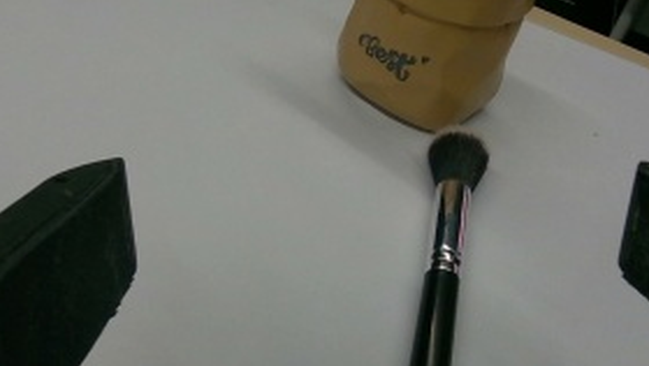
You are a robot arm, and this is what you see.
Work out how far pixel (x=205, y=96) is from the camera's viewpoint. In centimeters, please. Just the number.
24.3

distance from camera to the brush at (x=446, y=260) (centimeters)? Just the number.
17.2

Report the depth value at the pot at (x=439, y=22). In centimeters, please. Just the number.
20.5

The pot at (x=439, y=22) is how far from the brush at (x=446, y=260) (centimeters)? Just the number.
9.9

